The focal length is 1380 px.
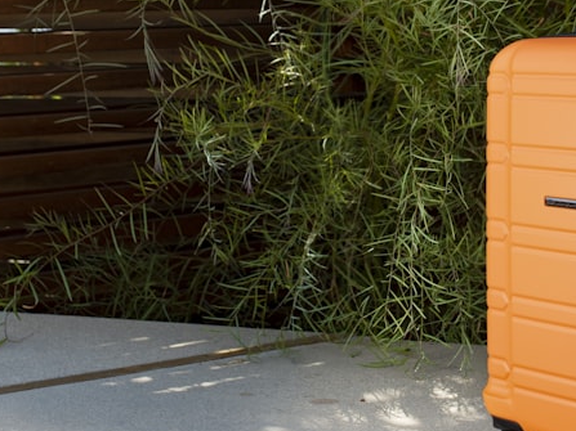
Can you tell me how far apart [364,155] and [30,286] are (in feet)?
4.13

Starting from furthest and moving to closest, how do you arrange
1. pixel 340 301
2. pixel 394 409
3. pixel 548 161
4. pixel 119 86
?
pixel 119 86 > pixel 340 301 > pixel 394 409 > pixel 548 161

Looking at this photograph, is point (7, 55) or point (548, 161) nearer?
point (548, 161)

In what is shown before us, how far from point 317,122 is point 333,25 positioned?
0.31 m

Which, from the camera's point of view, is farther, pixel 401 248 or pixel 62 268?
pixel 62 268

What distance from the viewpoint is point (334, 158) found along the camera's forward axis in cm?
348

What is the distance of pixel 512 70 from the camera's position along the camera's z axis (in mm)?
2477

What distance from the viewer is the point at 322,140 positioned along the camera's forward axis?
3478 mm

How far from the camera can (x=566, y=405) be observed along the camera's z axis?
2437 millimetres

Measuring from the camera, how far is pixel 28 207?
4.33m

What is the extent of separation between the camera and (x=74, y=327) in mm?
3955

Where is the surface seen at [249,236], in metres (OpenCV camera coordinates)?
(-0.12, 0.07, 4.53)

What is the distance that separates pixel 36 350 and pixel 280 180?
2.60 feet

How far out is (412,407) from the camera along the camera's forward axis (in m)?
3.11

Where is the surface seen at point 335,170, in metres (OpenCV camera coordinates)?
(0.12, -0.11, 3.50)

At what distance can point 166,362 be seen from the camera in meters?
3.55

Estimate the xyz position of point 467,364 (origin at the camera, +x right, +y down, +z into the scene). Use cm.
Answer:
(45, 37, 342)

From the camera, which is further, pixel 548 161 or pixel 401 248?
pixel 401 248

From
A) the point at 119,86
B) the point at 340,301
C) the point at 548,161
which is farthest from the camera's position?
the point at 119,86

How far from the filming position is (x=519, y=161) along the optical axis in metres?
2.48

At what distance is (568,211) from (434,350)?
128 centimetres

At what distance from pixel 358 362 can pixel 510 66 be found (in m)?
1.24

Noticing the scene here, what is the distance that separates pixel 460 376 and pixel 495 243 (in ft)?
2.76
